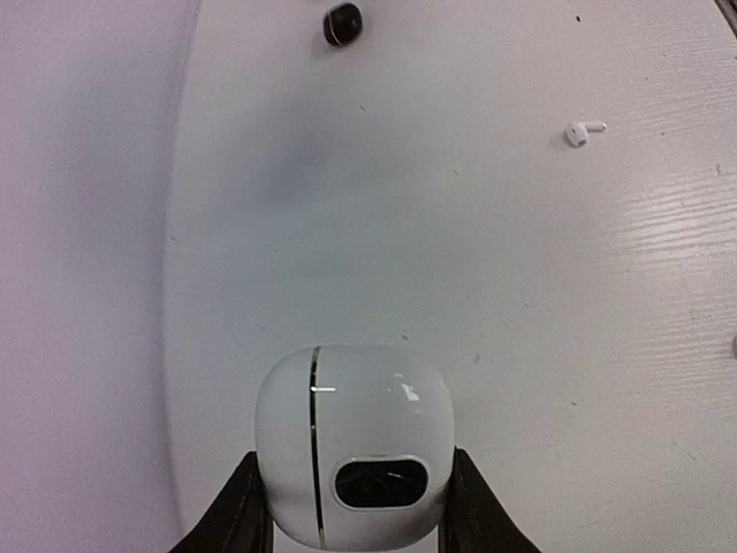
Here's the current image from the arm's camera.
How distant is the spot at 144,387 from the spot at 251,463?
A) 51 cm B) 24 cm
A
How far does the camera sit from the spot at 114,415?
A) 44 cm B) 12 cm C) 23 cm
A
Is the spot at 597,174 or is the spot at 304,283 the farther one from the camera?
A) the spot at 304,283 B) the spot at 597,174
A
